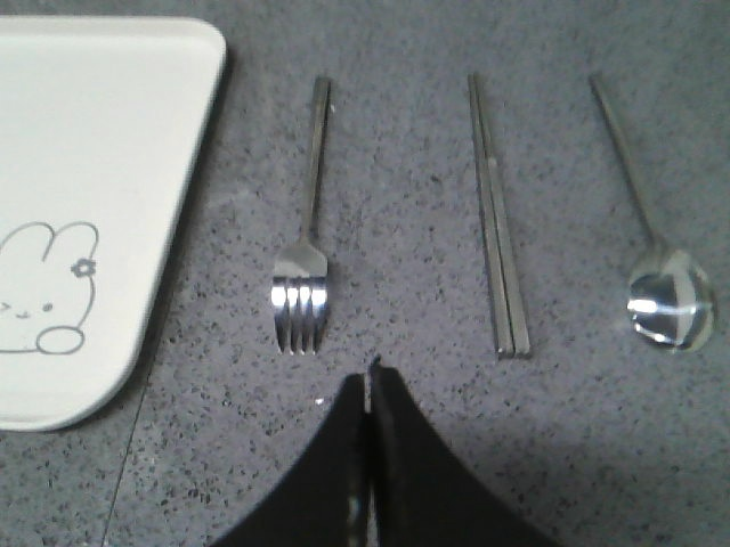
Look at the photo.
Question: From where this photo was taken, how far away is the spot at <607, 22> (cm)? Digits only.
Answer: 36.8

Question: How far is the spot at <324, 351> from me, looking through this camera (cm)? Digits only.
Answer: 24.4

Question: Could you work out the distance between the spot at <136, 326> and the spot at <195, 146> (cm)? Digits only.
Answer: 10.6

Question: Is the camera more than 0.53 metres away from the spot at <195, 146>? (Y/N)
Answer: N

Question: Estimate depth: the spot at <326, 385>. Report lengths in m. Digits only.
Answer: 0.235

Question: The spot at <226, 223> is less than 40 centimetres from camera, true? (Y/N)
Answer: Y

